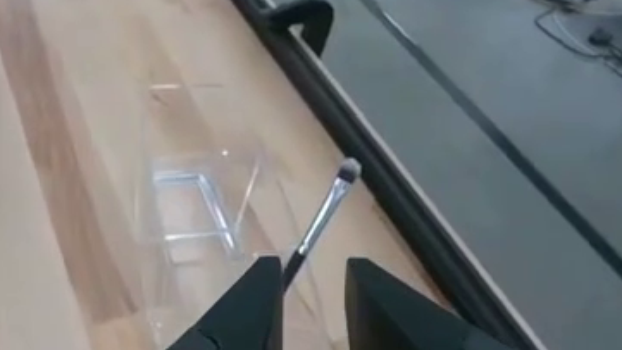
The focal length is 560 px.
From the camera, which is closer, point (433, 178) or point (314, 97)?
point (314, 97)

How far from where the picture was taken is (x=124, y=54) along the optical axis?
454 mm

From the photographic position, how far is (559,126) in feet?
7.142

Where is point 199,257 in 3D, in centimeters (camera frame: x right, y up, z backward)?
(-7.0, -5.2, -34.4)

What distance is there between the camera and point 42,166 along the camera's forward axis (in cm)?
35.4

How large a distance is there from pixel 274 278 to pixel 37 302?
9.92 inches

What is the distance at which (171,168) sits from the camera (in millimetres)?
387

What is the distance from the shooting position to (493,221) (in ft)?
5.651

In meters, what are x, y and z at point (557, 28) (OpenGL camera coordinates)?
(1.147, 0.686, -2.748)

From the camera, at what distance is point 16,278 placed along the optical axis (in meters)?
0.298

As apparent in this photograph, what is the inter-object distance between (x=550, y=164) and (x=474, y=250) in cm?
58.2

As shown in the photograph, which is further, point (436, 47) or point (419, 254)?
point (436, 47)

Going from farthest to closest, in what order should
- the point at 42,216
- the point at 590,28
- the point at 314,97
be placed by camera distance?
the point at 590,28 > the point at 314,97 > the point at 42,216

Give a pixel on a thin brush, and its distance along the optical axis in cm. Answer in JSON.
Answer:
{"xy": [321, 219], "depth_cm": 27.1}

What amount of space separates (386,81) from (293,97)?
5.391 ft

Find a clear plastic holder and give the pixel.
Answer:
[199, 212]

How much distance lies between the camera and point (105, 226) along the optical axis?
33.9 centimetres

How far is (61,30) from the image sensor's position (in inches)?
17.70

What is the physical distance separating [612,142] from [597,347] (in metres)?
0.976
